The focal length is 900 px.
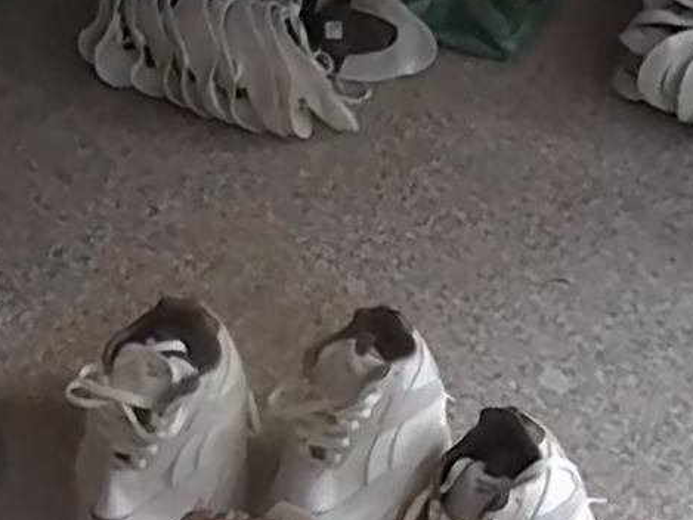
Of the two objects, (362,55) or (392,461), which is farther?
(362,55)

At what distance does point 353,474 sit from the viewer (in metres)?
0.79

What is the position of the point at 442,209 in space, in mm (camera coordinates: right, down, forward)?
(130, -69, 1219)

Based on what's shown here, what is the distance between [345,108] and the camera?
130.7 centimetres

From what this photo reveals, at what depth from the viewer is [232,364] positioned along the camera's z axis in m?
0.83

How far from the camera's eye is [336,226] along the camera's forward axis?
1174 mm

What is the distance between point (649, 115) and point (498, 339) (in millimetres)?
542

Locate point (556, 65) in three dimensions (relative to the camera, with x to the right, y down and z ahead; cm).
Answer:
(34.7, -32.1, 147.9)

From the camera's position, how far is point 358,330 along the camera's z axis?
86.1 centimetres

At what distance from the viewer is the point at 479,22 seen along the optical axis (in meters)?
1.47

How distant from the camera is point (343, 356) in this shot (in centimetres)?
82.3

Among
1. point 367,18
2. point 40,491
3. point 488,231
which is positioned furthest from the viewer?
point 367,18

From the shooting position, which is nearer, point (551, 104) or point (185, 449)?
point (185, 449)

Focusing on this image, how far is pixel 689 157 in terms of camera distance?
132.8 centimetres

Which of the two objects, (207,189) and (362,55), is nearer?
(207,189)

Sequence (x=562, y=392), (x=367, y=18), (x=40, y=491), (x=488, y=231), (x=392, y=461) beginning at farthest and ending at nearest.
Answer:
(x=367, y=18) > (x=488, y=231) > (x=562, y=392) > (x=40, y=491) > (x=392, y=461)

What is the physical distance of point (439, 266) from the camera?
1.14 meters

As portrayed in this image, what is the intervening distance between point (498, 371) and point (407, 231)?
9.36 inches

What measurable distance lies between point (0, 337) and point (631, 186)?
858mm

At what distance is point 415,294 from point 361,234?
11.6 cm

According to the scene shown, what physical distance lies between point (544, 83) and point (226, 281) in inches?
25.94

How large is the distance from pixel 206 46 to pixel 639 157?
65.2 cm

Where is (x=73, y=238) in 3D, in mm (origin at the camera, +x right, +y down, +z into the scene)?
(-346, -27, 1129)
